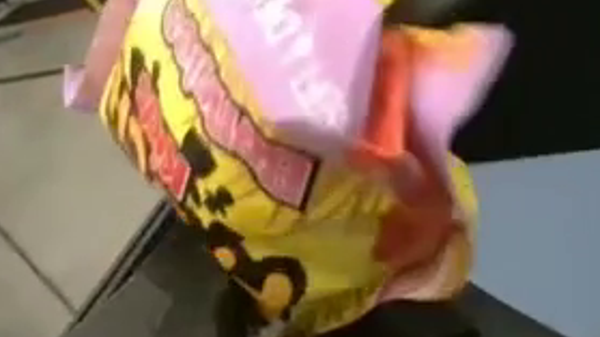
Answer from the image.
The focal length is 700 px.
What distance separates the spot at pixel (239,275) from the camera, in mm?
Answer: 73 mm, roughly.
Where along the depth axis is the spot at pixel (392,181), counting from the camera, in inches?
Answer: It's about 2.6 in away.
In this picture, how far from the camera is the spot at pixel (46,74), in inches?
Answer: About 152.6 in.
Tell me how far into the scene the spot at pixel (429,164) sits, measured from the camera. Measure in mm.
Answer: 65 mm from the camera.
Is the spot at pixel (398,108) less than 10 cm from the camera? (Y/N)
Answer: Y
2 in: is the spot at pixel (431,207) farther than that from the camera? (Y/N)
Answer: Y
